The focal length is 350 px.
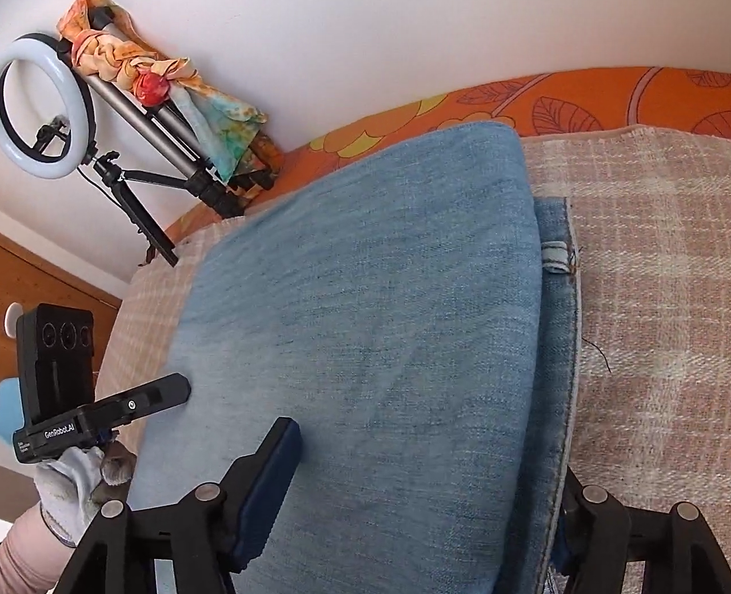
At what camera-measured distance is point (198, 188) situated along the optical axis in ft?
1.041

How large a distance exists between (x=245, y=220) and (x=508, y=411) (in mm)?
323

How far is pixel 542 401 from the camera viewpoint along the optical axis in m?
0.081

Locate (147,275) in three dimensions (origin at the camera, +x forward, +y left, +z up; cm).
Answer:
(57.1, 40.8, 4.8)

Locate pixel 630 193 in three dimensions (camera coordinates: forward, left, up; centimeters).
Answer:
(11.6, -11.1, 4.8)

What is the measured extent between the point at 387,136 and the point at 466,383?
233 mm

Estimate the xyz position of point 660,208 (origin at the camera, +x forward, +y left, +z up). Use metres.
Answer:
(0.103, -0.117, 0.039)

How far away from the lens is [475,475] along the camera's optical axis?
6.9 centimetres

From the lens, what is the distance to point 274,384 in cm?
13.5

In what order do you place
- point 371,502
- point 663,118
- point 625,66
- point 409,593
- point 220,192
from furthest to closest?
point 220,192 → point 625,66 → point 663,118 → point 371,502 → point 409,593

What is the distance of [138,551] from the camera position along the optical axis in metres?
0.052

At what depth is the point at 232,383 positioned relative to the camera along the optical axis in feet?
0.519

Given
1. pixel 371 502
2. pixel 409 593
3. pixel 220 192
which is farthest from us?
pixel 220 192

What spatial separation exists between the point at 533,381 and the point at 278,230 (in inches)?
5.73

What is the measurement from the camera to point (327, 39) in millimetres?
225

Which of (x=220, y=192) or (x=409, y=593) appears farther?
(x=220, y=192)

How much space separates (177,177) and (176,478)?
460 millimetres

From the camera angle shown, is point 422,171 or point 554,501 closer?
point 554,501

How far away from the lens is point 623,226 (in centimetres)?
11.2

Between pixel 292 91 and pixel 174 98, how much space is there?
110 millimetres

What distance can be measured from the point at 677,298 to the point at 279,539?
6.40 inches

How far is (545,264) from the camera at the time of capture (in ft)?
0.318

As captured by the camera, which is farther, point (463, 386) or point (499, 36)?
point (499, 36)
